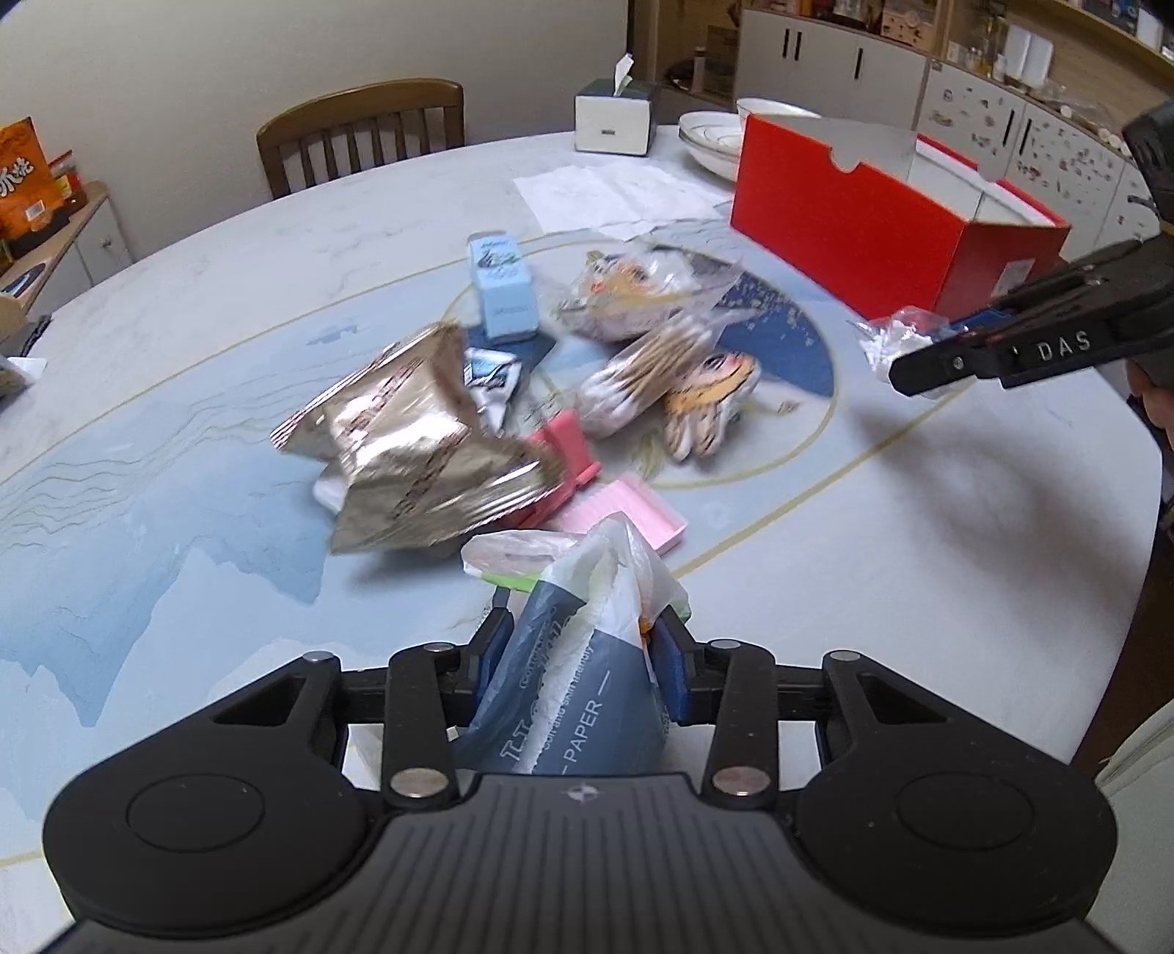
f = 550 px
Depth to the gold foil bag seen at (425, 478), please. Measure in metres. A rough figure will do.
0.19 metres.

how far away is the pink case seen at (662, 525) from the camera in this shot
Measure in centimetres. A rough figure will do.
23 centimetres.

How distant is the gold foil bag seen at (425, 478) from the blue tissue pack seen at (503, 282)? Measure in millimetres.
159 millimetres.

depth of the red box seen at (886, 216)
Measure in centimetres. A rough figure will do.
29 centimetres.

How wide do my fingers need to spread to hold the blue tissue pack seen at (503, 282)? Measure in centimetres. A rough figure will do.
3 centimetres.

